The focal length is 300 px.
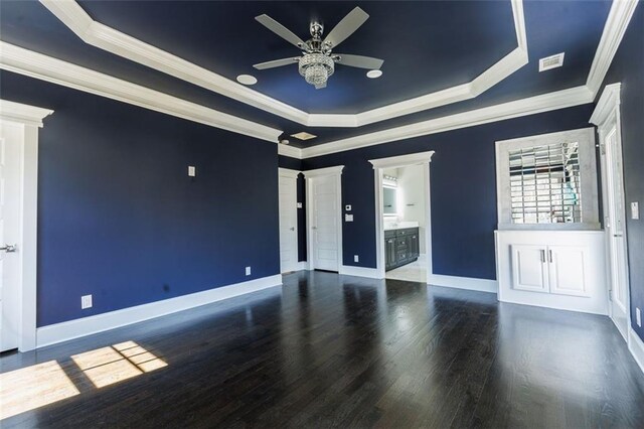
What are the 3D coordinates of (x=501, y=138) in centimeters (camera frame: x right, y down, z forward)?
(262, -111, 441)

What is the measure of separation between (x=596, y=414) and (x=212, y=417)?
2259 mm

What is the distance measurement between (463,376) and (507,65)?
313 cm

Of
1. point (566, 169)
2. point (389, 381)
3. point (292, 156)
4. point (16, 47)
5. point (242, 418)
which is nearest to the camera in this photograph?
point (242, 418)

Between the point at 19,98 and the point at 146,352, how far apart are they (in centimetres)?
264

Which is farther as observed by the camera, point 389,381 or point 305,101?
point 305,101

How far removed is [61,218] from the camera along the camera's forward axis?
3018 mm

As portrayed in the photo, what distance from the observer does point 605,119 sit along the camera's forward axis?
10.4 feet

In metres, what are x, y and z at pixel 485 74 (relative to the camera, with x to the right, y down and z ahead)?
(1.91, -1.64, 3.52)

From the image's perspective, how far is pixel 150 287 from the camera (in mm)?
3664

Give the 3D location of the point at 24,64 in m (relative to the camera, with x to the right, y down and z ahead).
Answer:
(-2.73, -1.37, 2.77)

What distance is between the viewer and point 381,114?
4.74 meters

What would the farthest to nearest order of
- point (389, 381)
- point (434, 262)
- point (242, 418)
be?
point (434, 262) → point (389, 381) → point (242, 418)

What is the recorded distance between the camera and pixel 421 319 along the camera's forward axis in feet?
11.1

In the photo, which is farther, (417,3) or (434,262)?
(434,262)

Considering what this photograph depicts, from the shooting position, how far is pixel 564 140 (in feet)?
13.0

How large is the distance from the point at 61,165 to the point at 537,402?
14.6 ft

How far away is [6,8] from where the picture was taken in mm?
2227

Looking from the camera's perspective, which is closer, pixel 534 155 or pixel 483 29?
pixel 483 29

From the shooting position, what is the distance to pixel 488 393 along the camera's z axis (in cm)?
200

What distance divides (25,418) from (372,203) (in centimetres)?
504

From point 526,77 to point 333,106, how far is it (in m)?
2.44

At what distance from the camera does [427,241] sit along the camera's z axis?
16.7 feet
